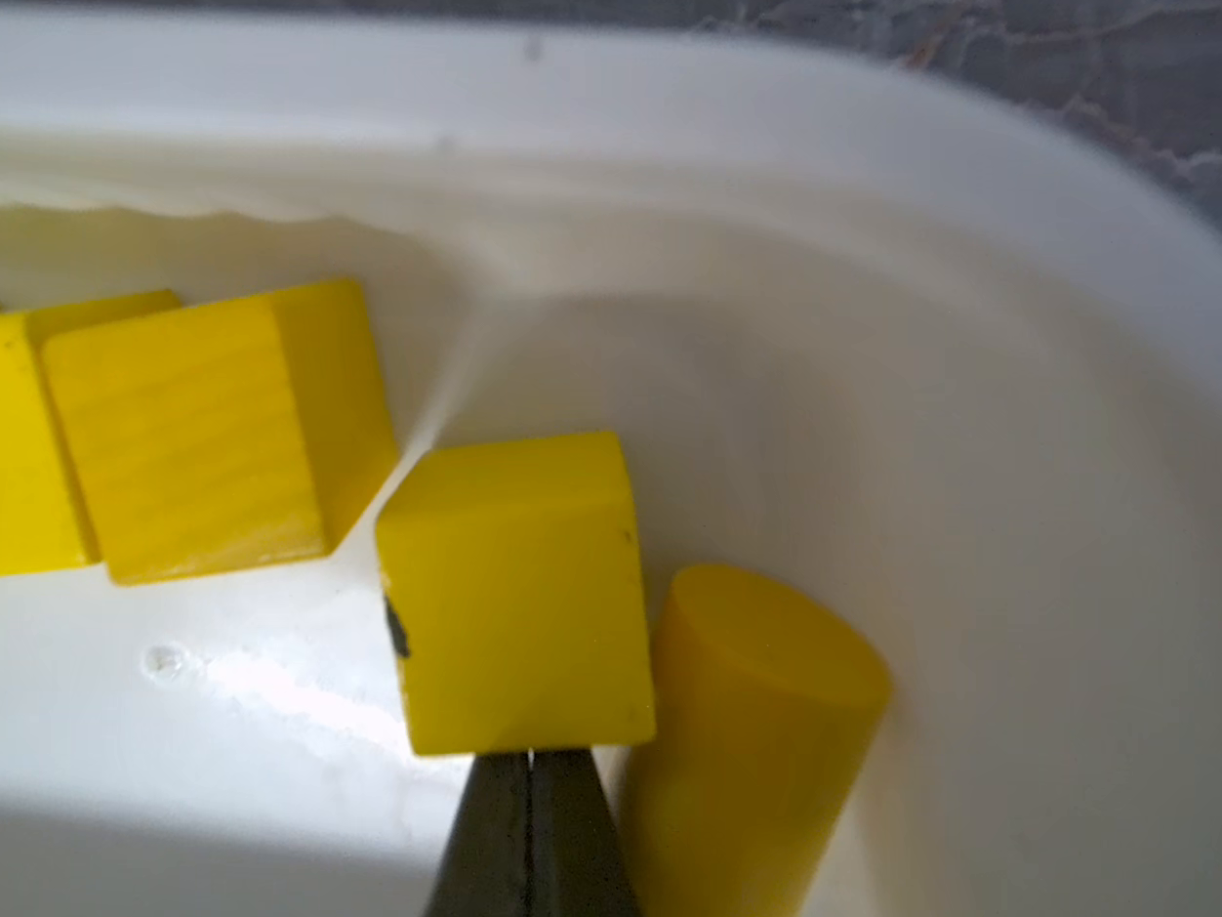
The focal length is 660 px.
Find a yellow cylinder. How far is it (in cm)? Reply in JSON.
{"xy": [769, 677], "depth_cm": 8.3}
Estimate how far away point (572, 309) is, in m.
0.100
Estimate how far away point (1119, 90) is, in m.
0.091
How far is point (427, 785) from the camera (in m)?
0.117
